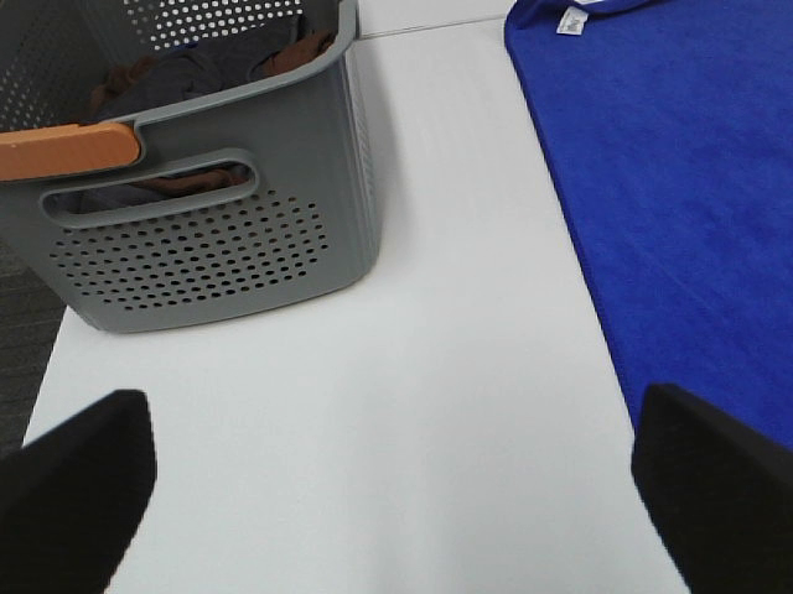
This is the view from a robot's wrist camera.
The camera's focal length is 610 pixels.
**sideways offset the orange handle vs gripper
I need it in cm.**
left 15.9 cm

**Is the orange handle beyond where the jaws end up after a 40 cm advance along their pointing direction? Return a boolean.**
false

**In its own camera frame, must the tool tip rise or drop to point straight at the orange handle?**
up

